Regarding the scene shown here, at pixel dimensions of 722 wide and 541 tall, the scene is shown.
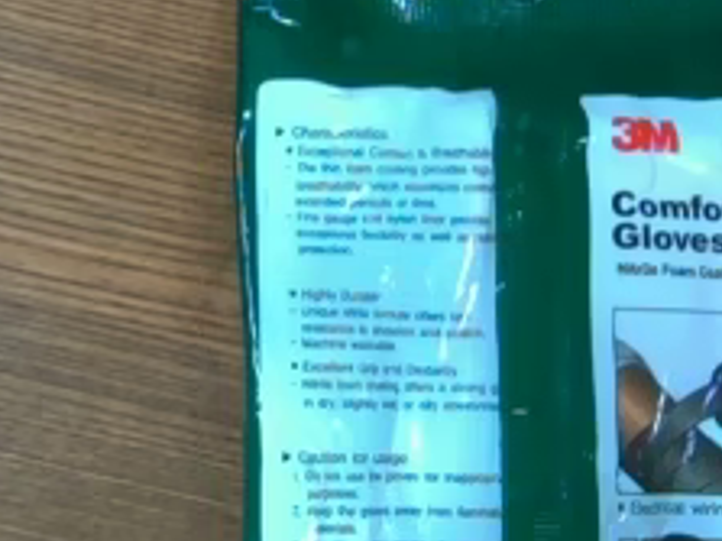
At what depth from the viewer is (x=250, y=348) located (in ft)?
0.739

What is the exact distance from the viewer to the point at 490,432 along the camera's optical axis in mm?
234

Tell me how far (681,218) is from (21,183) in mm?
145

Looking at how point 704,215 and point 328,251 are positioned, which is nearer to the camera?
point 328,251

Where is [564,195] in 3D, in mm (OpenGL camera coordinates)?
(42, 16, -245)

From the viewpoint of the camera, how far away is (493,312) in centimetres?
23.7

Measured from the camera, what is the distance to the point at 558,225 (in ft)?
0.798

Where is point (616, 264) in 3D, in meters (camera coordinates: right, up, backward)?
(0.052, 0.002, -0.245)

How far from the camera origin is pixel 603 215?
0.246m

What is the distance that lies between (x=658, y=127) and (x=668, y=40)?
0.025m

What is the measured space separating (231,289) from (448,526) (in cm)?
6.7

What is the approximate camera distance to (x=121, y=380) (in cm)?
22.7

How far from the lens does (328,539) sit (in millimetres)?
222

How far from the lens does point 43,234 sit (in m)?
0.225

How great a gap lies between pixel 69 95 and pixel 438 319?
9.4 cm

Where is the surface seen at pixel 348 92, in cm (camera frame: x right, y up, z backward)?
(-0.4, 4.0, -23.8)

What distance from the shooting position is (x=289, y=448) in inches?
8.77

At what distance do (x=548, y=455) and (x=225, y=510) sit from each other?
6.9 centimetres

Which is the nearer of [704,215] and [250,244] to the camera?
[250,244]

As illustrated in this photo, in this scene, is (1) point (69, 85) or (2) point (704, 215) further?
(2) point (704, 215)

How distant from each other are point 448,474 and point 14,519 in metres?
0.092
